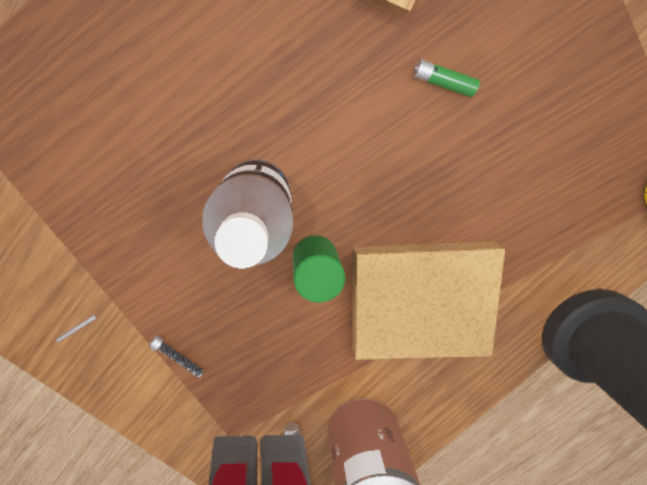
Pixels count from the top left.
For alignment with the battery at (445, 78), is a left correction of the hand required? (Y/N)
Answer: N
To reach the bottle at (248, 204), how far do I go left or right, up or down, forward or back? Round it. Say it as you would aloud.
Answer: zero centimetres left, zero centimetres up and twenty centimetres forward
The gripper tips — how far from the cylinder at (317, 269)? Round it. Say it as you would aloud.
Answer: twenty-seven centimetres
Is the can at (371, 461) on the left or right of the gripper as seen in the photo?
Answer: right
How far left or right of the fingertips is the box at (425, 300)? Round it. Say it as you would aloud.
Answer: fifteen centimetres right
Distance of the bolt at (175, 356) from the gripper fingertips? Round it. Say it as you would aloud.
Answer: thirty-seven centimetres
